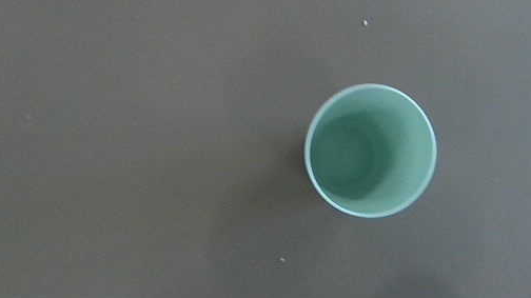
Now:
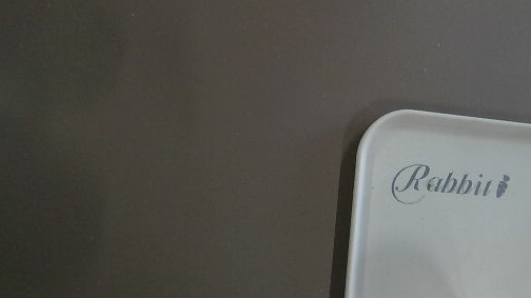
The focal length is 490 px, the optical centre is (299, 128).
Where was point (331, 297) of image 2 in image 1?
out of view
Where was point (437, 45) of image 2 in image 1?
out of view
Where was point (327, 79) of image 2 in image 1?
out of view
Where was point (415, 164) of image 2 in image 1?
out of view
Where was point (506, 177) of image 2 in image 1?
out of view
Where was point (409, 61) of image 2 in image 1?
out of view
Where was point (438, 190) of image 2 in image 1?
out of view
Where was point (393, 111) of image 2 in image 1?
out of view
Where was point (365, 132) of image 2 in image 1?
out of view
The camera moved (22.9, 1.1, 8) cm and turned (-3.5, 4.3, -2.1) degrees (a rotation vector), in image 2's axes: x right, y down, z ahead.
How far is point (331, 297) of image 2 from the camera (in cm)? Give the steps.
Same point in image 1: out of view, so can't triangulate
Depth ≈ 32.3 cm
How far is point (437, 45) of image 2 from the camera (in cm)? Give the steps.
Same point in image 1: out of view, so can't triangulate
Depth ≈ 34.6 cm
